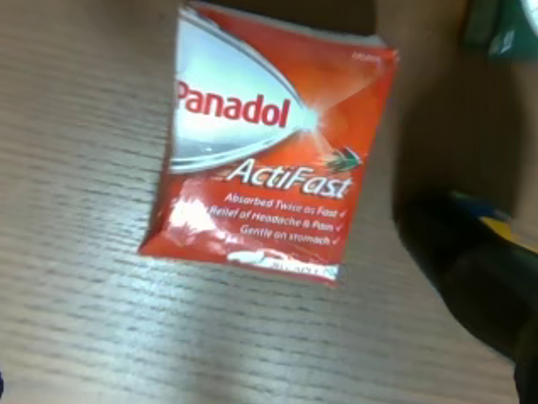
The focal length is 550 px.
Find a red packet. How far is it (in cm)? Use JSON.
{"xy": [283, 83], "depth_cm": 17.2}
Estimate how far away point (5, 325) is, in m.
0.228
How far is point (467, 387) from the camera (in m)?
0.248
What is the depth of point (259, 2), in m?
0.201
